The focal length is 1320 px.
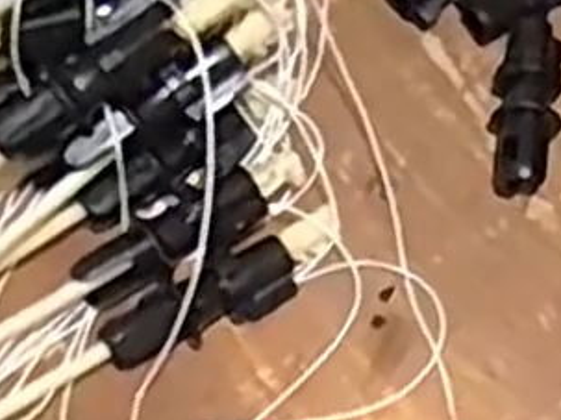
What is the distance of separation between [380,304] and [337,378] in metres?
0.03

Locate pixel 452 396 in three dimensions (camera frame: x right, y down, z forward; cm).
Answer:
(5.8, 6.3, 44.3)

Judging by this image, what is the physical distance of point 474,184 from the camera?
1.566 ft

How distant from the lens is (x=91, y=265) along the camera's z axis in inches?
17.53

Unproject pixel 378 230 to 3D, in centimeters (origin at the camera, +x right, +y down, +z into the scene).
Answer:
(3.5, 0.7, 46.7)

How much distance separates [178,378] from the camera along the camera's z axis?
446mm

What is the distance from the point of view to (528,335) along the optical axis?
452 mm

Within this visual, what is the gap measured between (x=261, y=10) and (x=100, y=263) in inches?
3.96

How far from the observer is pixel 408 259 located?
463 mm

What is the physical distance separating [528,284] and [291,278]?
8.4cm

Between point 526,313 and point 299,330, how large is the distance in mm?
79

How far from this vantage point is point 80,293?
1.461ft

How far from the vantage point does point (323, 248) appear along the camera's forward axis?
0.46 meters

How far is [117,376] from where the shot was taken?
44.3 cm

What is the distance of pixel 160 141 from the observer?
453 mm

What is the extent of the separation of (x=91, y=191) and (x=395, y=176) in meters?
0.11

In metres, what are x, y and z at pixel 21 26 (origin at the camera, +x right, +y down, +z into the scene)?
(-0.083, -0.059, 0.437)

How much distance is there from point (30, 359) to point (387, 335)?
118mm
